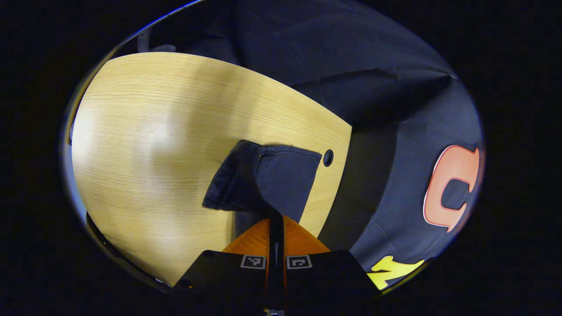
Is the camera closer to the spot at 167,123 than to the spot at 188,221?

Yes.

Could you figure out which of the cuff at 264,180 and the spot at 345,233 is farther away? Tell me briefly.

The spot at 345,233, by depth.

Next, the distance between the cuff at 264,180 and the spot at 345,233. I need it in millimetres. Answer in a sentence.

They're about 409 millimetres apart.

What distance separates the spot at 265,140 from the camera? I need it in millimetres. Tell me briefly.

Roughly 262 millimetres.

